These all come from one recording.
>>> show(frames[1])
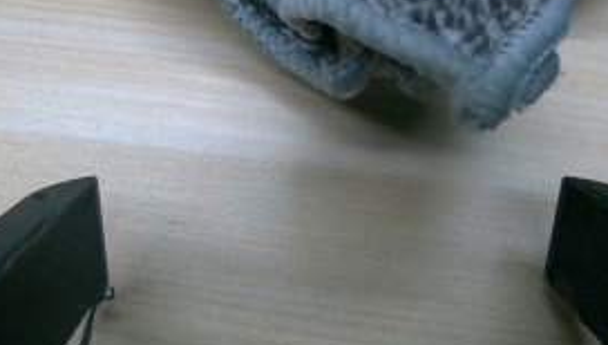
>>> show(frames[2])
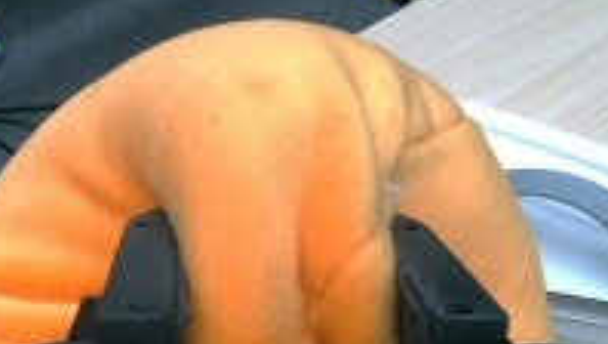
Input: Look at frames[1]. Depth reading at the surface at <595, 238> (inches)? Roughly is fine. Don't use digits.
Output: three inches
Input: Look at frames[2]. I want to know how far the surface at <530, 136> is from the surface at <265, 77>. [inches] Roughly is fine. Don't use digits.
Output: fifteen inches
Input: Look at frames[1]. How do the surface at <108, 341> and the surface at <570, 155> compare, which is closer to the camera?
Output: the surface at <108, 341>
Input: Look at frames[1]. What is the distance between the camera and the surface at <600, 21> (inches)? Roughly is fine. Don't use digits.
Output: five inches
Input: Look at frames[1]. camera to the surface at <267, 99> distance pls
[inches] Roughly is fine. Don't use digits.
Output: five inches
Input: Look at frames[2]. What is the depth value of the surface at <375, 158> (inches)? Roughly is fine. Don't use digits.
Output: four inches
